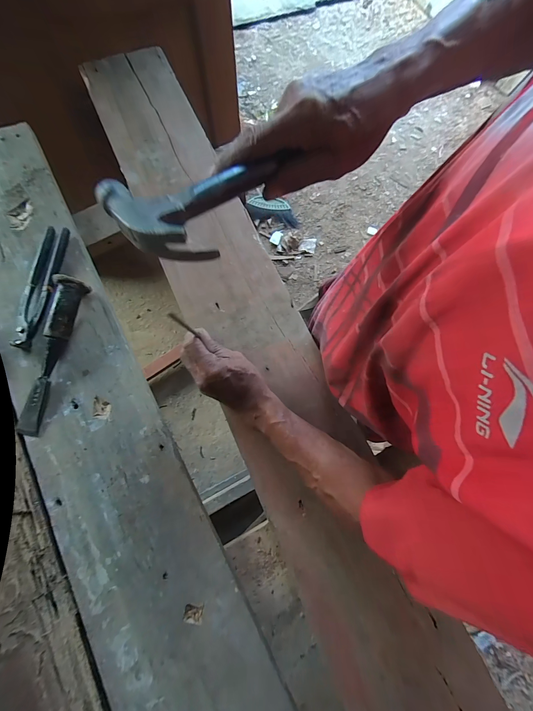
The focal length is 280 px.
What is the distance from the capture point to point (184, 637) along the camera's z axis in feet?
1.149

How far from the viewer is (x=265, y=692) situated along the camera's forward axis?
1.115 ft

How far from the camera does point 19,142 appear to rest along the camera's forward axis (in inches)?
22.25

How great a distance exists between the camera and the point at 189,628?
35.4 centimetres

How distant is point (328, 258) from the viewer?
4.812ft

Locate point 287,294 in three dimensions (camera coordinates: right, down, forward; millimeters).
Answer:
(35, -105, 481)

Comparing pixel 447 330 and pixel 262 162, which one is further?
pixel 262 162

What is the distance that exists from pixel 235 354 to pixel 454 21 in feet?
1.220

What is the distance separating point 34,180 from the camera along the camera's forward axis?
539 mm

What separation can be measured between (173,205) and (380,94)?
0.185m

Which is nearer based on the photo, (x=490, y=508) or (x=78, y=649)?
(x=490, y=508)

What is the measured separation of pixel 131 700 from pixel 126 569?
14.2cm

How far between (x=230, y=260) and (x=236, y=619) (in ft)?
1.717

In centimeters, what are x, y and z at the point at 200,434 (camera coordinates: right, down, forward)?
(-29.7, 35.5, 125.7)

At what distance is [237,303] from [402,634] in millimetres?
514

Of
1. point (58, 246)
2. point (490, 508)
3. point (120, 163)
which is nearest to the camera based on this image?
point (490, 508)

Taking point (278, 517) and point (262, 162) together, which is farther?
point (278, 517)

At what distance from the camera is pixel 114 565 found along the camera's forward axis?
0.369 metres

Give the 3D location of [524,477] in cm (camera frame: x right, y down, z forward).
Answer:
(13.7, 6.5, 14.9)

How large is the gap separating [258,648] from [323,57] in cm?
300.9

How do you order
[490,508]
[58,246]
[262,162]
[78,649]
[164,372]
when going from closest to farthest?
[490,508], [262,162], [78,649], [58,246], [164,372]

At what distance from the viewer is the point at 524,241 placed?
0.127 m

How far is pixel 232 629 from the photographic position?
0.354 m
